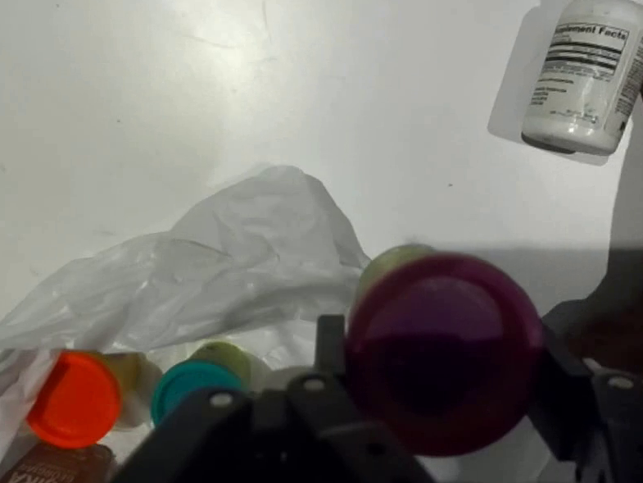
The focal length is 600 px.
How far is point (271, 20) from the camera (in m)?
0.319
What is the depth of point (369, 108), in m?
0.326
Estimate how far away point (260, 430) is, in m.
0.117
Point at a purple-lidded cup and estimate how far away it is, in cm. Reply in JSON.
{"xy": [441, 345], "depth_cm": 14.8}
